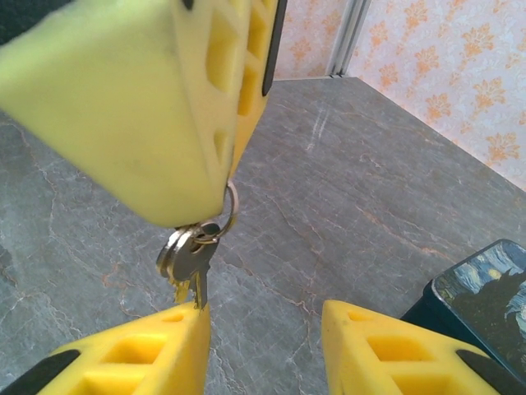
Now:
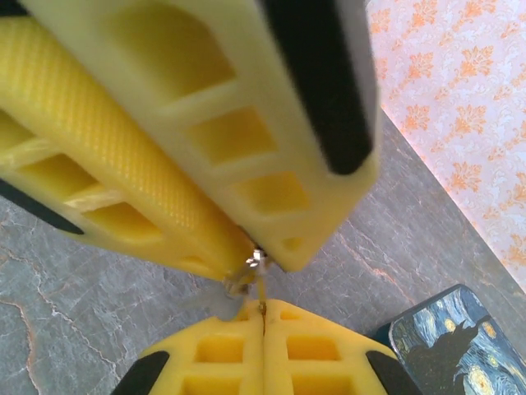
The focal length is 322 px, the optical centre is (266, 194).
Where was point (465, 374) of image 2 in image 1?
[517, 312]
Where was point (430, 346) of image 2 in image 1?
[475, 292]
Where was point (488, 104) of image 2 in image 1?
[502, 74]
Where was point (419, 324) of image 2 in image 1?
[461, 276]
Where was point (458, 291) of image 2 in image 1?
[499, 245]
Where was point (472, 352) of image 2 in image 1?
[522, 294]
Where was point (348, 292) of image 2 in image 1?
[400, 272]
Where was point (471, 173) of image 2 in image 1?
[507, 142]
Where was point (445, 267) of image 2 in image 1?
[501, 235]
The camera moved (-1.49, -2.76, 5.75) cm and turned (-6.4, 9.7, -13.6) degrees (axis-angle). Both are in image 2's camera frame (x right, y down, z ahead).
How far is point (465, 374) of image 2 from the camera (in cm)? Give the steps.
In image 1: (517, 312)
Lens distortion: small
Corrected for the turn = (517, 312) rotated by (6.4, -9.7, 13.6) degrees = (407, 305)
Parallax in y = 305 - 374 = -69 px
Pixels from centre = 305 - 194 = 111 px
Depth = (focal length * move down - pixels from centre * move ahead) / parallax = (322 * (-2.76) - 111 * 5.75) / (-69) = (-888.72 - 638.25) / (-69) = -1526.97 / (-69) = 22.1 cm
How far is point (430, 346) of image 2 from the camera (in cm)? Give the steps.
In image 1: (475, 292)
Lens distortion: small
Corrected for the turn = (475, 292) rotated by (6.4, -9.7, 13.6) degrees = (379, 283)
Parallax in y = 283 - 346 = -63 px
Pixels from centre = 283 - 194 = 89 px
Depth = (focal length * move down - pixels from centre * move ahead) / parallax = (322 * (-2.76) - 89 * 5.75) / (-63) = (-888.72 - 511.75) / (-63) = -1400.47 / (-63) = 22.2 cm
